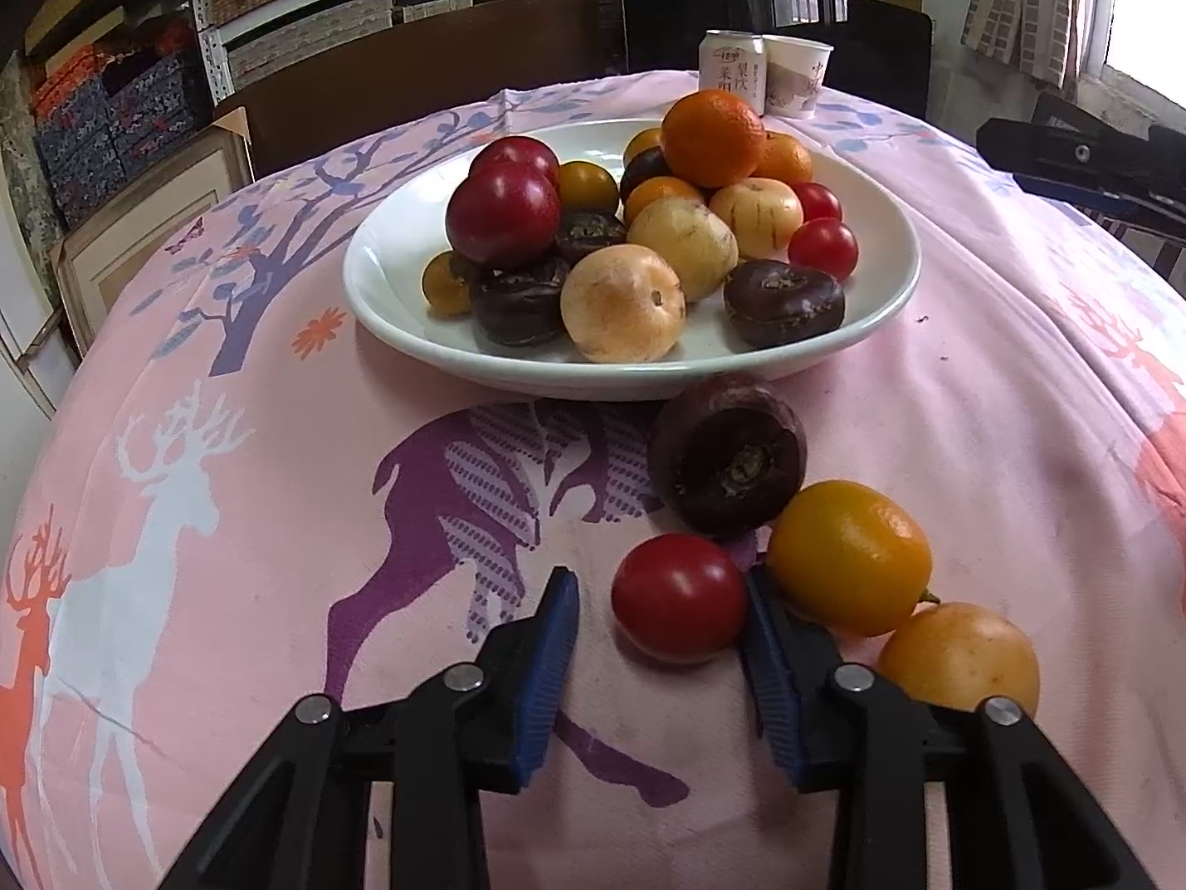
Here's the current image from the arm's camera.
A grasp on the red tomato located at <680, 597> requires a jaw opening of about 28 mm.
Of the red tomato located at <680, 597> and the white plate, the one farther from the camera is the white plate.
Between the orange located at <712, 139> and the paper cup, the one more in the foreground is the orange.
